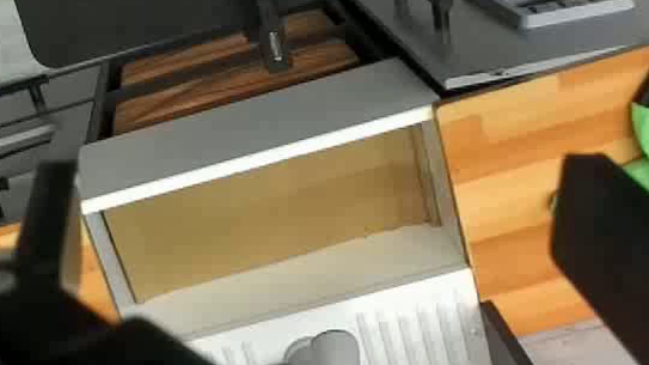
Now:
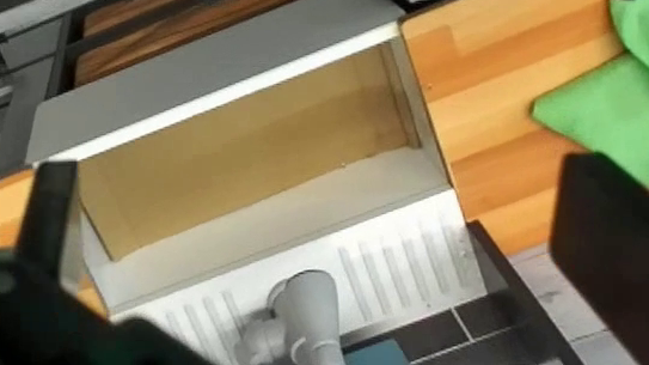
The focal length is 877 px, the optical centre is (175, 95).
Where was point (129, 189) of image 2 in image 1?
[159, 235]
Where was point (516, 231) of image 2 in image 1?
[528, 314]
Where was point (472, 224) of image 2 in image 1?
[485, 303]
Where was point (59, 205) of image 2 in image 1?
on the gripper
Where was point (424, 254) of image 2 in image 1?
[438, 328]
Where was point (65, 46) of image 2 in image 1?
[104, 92]
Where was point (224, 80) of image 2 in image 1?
[262, 142]
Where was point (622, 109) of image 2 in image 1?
hidden
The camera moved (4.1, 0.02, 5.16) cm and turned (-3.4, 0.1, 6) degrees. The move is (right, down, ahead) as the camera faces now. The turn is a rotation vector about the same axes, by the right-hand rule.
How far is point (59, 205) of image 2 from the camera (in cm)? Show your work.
Match in image 1: it moves with the camera, so can't triangulate
Depth ≈ 13.6 cm
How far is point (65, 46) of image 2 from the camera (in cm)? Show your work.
Match in image 1: (104, 92)
Lens distortion: small
Without the rotation = (104, 92) rotated by (3.4, -0.1, -6) degrees = (100, 48)
Shift in x = 100 - 65 = 35 px
Pixels from centre = 100 - 175 = -75 px
Depth = (focal length · move right - pixels from centre · move ahead) / shift = (877 · 4.1 - (-75) · 5.16) / 35 = (3595.7 - (-387)) / 35 = 3982.7 / 35 = 113.8 cm
